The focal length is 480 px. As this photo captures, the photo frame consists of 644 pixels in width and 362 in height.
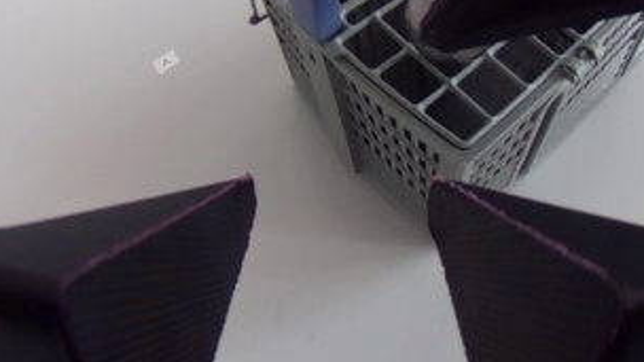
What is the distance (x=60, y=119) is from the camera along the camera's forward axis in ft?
1.041

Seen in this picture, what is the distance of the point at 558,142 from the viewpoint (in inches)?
10.13

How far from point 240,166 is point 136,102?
9.6 centimetres

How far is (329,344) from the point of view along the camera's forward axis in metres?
0.234

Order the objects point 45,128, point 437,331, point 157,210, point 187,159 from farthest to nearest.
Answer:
1. point 45,128
2. point 187,159
3. point 437,331
4. point 157,210

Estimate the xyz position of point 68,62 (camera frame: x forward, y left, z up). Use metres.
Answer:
(0.341, 0.205, 0.085)

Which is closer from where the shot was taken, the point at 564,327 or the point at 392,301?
the point at 564,327

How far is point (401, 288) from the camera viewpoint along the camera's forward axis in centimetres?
24.0

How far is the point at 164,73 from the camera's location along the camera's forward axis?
0.321 metres

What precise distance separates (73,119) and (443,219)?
0.298 m

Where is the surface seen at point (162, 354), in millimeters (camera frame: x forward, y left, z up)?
(66, 24, -27)

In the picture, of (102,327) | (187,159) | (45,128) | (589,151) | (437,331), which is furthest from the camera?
(45,128)

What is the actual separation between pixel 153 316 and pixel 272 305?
189 millimetres

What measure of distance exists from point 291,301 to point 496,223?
18.3 centimetres

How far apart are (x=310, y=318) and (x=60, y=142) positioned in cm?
21.3

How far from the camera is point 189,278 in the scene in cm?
7.6

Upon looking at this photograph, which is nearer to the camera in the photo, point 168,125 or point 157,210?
point 157,210

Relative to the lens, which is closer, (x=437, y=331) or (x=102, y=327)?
(x=102, y=327)

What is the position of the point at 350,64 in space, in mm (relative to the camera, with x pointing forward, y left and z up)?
(171, -10, 42)

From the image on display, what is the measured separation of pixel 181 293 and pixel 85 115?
290mm

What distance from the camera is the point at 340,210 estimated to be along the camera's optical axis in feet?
0.862

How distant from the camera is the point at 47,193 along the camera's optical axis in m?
0.292

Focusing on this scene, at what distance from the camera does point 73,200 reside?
0.288 m
